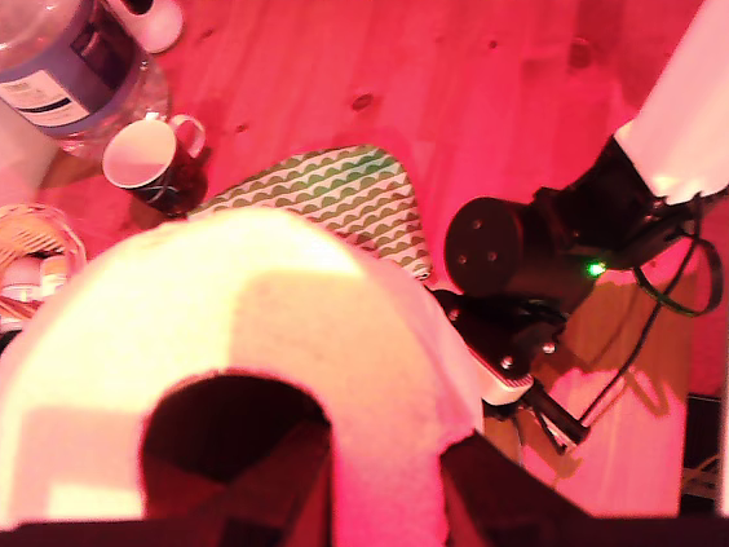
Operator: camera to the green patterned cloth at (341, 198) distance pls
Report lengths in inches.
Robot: 23.0 inches
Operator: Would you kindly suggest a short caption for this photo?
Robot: Pale roll at a robot's gripper in red light
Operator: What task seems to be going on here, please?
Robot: Apparently gripping or handling a pale roll
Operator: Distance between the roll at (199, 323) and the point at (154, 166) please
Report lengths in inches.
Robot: 21.8 inches
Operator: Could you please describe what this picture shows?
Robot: Under reddish light, a large pale roll with a dark hole fills the foreground by the gripper, with a mug, a plastic bottle, a basket, a green patterned cloth and a black robot arm on or around a wooden surface.
